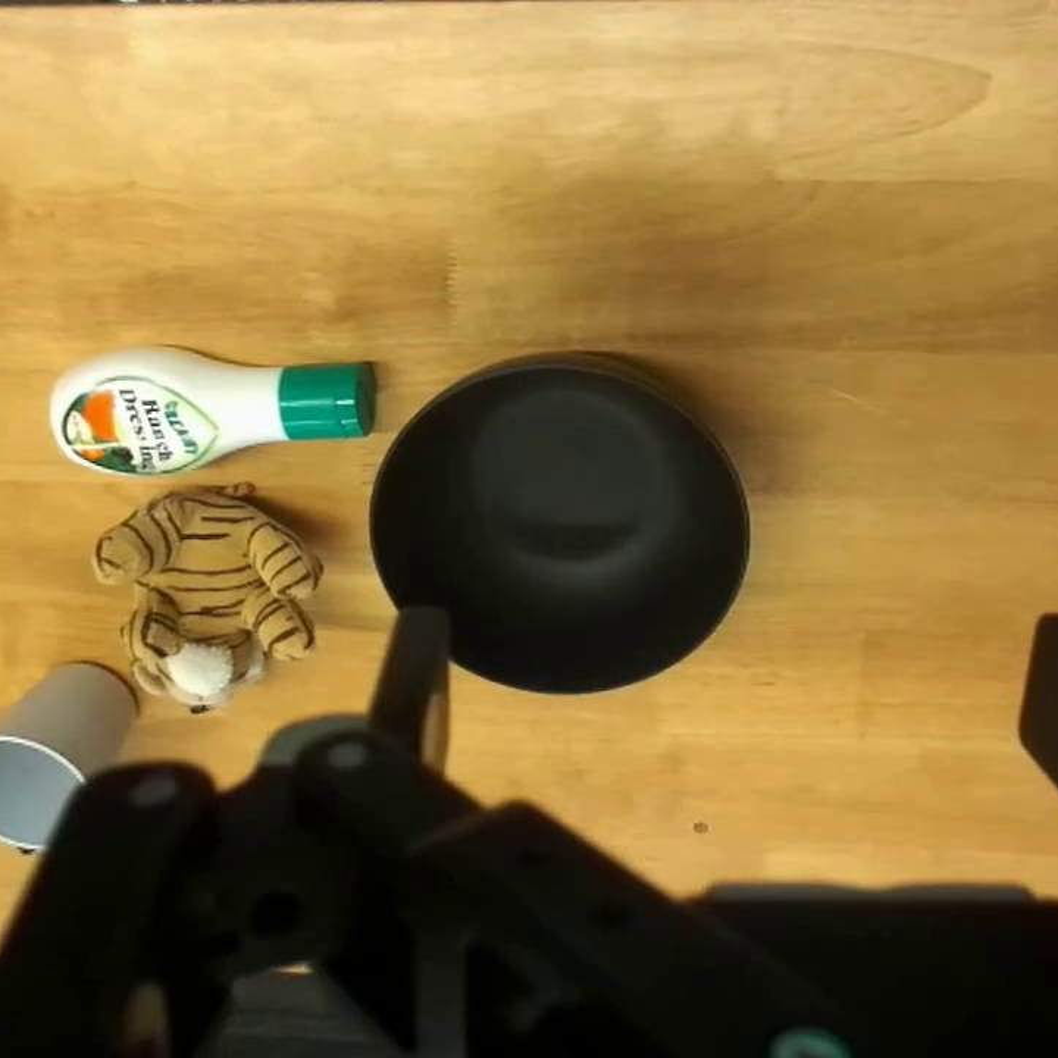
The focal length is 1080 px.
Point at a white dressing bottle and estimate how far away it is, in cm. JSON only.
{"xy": [218, 406], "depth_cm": 49.6}
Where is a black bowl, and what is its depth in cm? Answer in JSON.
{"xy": [559, 513], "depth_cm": 54.1}
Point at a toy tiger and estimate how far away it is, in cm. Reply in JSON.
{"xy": [210, 565], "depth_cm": 52.2}
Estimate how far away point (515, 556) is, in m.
0.55
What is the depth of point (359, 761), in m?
0.11
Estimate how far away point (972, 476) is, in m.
0.52
